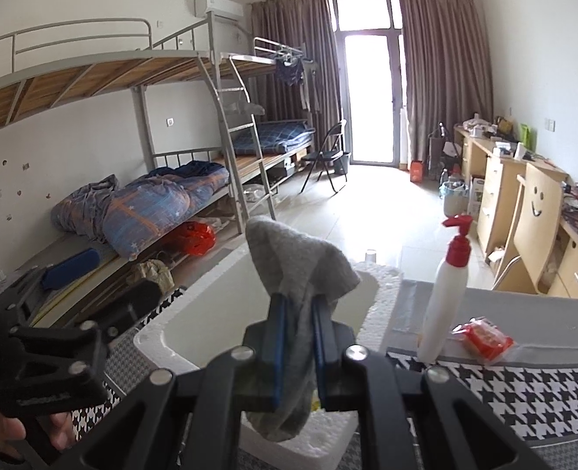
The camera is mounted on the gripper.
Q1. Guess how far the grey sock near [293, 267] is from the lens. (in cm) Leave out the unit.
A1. 12

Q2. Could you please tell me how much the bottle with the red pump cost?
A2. Sorry, the photo can't show its price.

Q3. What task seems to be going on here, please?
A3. Moving a grey cloth item into or out of a white box.

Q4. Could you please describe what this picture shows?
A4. A black gripper holds a grey piece of fabric over a white open box on a table, with a white bottle with a red pump nearby and a dormitory-style room with bunk beds and desks behind.

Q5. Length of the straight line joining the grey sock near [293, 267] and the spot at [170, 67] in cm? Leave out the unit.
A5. 216

